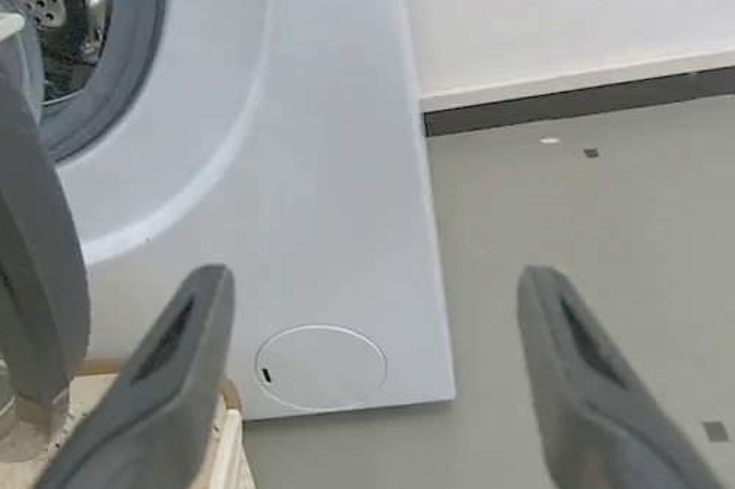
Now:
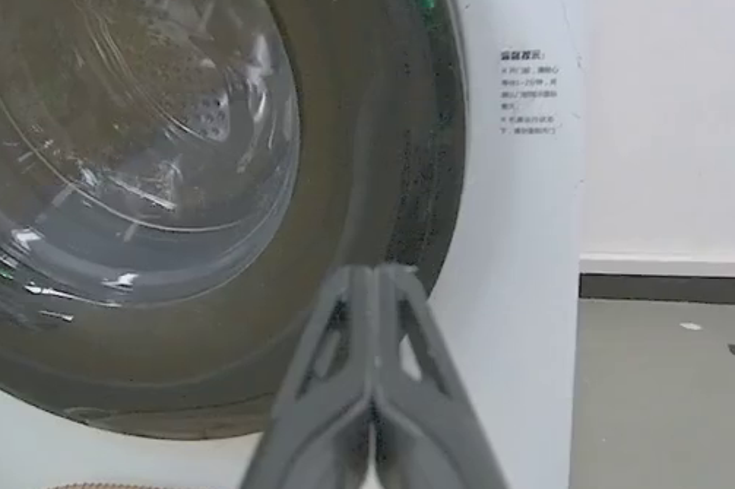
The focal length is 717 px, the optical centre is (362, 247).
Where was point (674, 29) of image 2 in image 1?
out of view
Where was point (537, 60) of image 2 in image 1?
out of view
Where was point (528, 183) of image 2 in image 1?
out of view
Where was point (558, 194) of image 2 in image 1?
out of view
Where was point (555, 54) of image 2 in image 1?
out of view
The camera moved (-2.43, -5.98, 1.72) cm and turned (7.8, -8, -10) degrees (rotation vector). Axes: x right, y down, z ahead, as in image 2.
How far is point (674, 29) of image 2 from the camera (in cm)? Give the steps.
In image 1: out of view, so can't triangulate
Estimated depth ~ 80.9 cm
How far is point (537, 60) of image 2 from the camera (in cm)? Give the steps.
In image 1: out of view, so can't triangulate
Estimated depth ~ 36.7 cm
